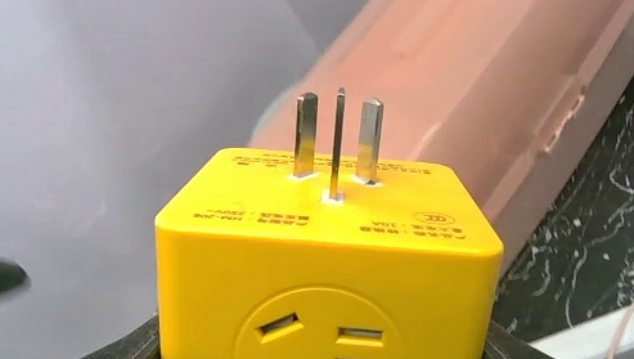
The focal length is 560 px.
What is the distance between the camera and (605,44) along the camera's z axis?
1.741 feet

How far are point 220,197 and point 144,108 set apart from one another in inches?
28.38

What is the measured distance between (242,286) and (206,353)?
15 mm

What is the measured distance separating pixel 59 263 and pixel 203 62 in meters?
0.349

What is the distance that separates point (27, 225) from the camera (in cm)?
68.5

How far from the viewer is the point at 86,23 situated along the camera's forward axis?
2.350 feet

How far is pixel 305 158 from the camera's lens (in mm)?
120

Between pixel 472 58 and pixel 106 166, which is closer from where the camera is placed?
pixel 472 58

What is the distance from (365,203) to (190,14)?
77.7 centimetres

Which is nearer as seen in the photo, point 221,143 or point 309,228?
point 309,228

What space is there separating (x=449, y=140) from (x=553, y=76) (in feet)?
0.439

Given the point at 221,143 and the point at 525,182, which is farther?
the point at 221,143

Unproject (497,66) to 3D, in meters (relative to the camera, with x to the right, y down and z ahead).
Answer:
(0.148, -0.092, 0.465)

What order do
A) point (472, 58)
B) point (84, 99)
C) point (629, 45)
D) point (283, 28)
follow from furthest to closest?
point (283, 28), point (84, 99), point (629, 45), point (472, 58)

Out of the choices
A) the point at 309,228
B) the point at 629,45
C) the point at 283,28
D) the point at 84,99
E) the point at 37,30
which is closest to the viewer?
the point at 309,228

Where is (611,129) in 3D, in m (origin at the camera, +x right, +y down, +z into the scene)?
(0.317, -0.054, 0.600)

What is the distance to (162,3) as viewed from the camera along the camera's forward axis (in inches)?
31.03

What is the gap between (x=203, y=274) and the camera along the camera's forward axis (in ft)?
0.302

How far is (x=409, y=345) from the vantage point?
9.4 cm

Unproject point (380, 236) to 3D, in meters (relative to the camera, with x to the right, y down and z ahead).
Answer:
(0.011, 0.010, 0.093)

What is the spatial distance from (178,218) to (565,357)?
1.244ft

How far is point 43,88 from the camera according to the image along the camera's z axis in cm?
68.6

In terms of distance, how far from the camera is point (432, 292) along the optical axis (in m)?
0.092
